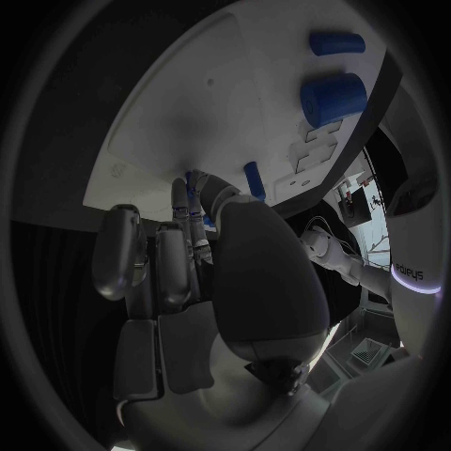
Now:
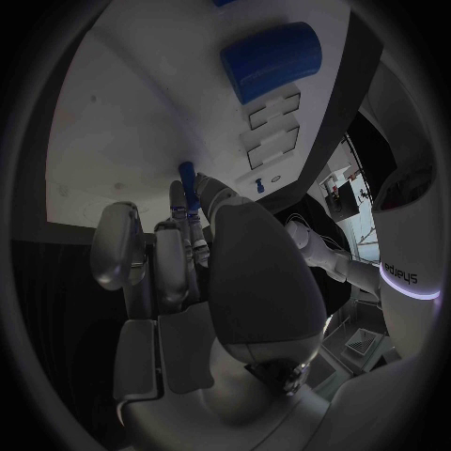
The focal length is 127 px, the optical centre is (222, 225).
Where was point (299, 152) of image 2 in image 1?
[329, 161]
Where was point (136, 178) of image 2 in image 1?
[207, 169]
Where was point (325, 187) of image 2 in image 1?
[338, 192]
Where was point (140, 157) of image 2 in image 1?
[221, 150]
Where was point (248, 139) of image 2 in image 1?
[300, 149]
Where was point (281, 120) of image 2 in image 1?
[325, 137]
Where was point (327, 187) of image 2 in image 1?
[340, 192]
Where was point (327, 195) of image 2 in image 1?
[340, 200]
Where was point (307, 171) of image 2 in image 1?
[330, 177]
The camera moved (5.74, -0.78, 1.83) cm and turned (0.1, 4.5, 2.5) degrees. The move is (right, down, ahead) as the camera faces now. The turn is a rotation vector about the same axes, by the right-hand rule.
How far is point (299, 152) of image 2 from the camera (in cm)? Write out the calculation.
Match in image 1: (329, 161)
Lens distortion: too large to triangulate
Depth ≈ 19.4 cm
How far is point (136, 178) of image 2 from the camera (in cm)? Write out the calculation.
Match in image 1: (207, 169)
Lens distortion: too large to triangulate
Depth ≈ 10.4 cm
